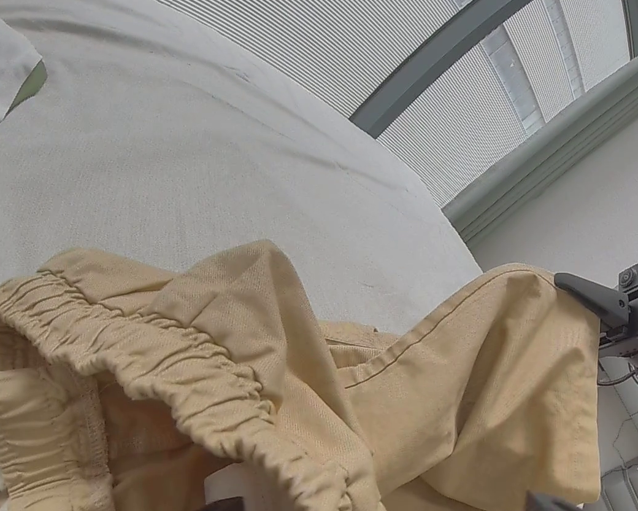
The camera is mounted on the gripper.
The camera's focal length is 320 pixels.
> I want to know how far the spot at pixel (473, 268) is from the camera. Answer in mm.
929 mm.
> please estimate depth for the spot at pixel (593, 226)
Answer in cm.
146.3 cm.
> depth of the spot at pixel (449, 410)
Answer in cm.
14.8 cm.
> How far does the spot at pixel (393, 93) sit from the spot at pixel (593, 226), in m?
1.351 m.
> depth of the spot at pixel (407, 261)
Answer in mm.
522 mm.
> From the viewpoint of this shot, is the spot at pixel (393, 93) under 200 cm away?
Yes.
